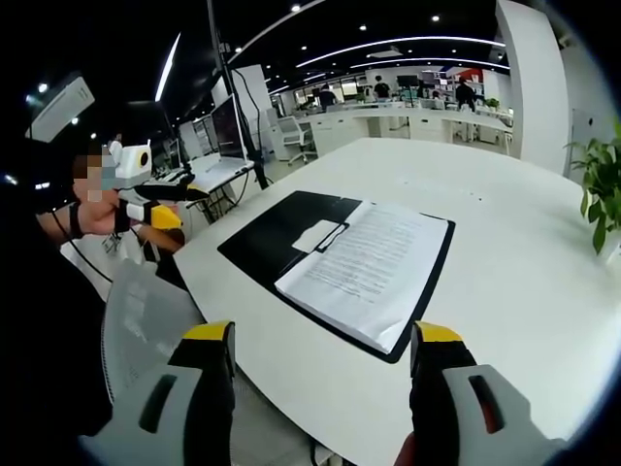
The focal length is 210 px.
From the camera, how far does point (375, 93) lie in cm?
450.6

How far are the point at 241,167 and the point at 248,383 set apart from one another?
0.590 m

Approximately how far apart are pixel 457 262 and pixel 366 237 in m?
0.178

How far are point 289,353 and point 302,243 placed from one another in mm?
235

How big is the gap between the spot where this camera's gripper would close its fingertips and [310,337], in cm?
15.5

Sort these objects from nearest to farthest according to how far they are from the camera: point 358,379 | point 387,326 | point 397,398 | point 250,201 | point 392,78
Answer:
1. point 397,398
2. point 358,379
3. point 387,326
4. point 250,201
5. point 392,78

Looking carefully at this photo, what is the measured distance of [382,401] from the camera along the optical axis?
0.168m

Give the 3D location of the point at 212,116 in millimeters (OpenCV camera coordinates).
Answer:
(-444, -513, 671)

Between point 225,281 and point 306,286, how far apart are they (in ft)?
0.612

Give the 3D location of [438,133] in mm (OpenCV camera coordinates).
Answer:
(1335, -1162, 1792)

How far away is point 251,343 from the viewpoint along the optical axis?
267mm

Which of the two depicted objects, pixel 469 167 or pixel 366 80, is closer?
pixel 469 167

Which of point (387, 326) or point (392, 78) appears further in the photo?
point (392, 78)

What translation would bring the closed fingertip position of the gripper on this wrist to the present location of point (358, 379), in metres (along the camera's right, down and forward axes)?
(0.044, 0.106, 0.073)

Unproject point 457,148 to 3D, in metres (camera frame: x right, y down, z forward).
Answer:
(0.667, -0.430, 0.751)

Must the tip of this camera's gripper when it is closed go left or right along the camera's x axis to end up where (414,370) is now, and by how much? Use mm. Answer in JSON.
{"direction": "right", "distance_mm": 36}

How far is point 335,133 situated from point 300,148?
897 mm

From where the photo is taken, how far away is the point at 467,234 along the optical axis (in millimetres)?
333

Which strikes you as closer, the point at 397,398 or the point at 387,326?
the point at 397,398

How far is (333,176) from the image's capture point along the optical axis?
70.0cm

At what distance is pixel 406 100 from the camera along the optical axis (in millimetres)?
4376

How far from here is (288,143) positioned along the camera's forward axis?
3.194 m

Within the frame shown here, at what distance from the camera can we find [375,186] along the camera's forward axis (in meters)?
0.569

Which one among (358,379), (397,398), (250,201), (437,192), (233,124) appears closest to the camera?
(397,398)

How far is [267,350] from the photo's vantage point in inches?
9.98

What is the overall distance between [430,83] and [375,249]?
5.215 metres

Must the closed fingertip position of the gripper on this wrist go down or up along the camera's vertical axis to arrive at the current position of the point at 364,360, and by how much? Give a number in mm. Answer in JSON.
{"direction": "down", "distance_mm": 90}
